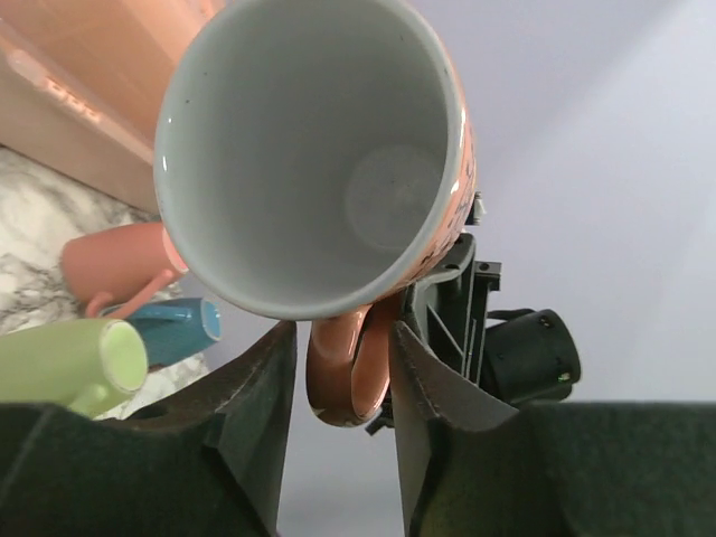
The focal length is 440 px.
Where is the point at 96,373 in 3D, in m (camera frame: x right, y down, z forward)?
(-0.182, 0.068, 0.298)

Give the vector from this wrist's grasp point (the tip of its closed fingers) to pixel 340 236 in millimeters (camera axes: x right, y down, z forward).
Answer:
(-1, -32, 12)

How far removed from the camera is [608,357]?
73.9cm

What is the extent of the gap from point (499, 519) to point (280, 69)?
12.0 cm

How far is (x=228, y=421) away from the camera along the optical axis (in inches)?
2.88

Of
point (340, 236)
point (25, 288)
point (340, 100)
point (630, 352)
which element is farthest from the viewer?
point (630, 352)

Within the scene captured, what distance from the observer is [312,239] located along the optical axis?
0.490ft

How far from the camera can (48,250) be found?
42.5 cm

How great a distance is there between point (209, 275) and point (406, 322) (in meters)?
0.08

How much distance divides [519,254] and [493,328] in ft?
1.47

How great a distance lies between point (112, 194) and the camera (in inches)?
21.60

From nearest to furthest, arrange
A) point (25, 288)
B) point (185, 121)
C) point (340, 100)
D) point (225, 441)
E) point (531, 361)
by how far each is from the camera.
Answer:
point (225, 441) < point (185, 121) < point (340, 100) < point (531, 361) < point (25, 288)

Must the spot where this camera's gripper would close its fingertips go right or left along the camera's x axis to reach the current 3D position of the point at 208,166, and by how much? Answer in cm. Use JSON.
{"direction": "left", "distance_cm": 3.6}

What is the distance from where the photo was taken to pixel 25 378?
0.29m

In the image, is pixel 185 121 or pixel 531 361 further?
pixel 531 361

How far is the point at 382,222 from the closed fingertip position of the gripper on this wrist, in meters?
0.04

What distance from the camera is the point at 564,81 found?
2.224 feet

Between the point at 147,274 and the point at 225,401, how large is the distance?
0.41 meters

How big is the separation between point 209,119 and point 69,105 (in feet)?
0.96

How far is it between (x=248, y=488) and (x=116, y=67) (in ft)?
1.18

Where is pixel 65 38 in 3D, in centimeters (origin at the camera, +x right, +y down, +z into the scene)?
(-20.1, -15.9, 29.4)

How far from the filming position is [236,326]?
746 mm

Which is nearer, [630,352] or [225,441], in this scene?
[225,441]

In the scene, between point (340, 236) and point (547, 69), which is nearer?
point (340, 236)

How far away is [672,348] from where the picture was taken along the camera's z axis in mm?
735

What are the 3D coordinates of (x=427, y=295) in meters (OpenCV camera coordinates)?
(0.030, 0.010, 0.201)

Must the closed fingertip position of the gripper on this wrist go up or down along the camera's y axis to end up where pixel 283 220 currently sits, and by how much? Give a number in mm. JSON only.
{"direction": "up", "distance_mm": 36}
